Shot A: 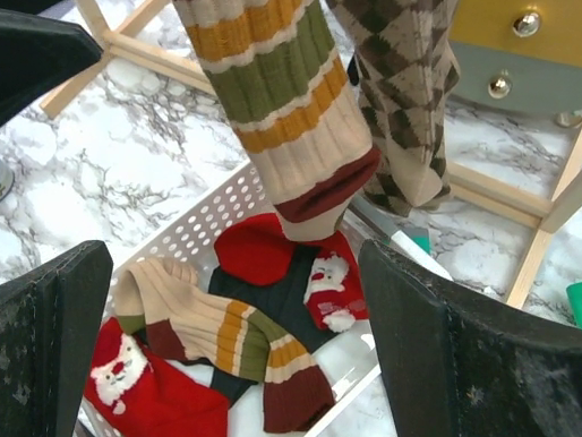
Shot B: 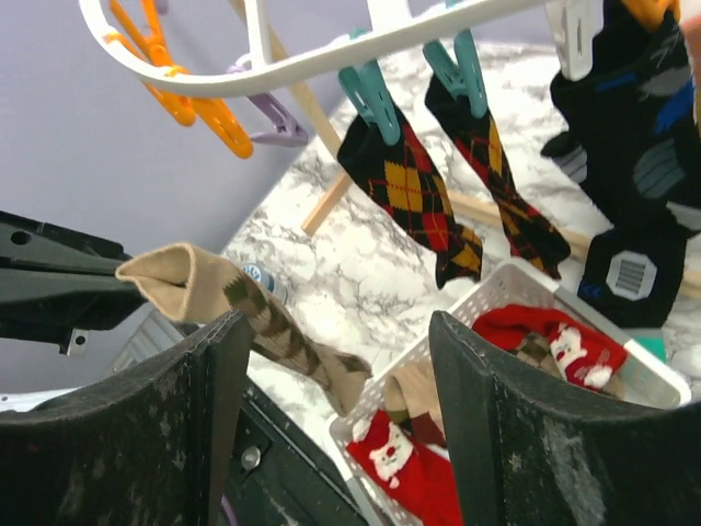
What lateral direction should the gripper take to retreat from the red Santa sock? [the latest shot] Left
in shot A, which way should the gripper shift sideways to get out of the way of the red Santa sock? Right
